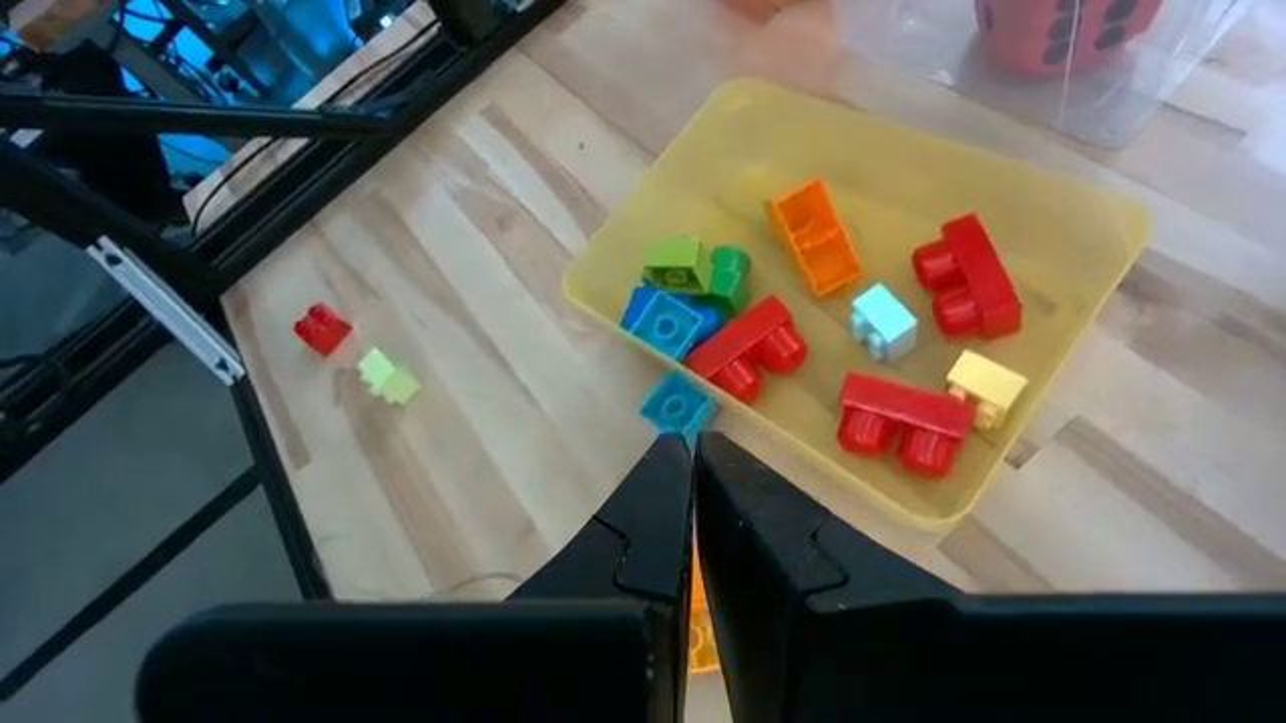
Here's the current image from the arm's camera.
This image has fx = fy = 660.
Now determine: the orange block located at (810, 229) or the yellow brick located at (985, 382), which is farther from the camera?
Farther: the orange block
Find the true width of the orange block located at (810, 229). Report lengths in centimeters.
My estimate is 3.2cm.
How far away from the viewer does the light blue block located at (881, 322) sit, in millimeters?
That's 355mm.
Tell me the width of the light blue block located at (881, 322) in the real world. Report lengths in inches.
Roughly 1.1in.
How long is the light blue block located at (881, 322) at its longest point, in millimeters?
Maybe 43mm.
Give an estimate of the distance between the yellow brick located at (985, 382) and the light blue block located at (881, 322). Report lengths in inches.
Roughly 2.4in.
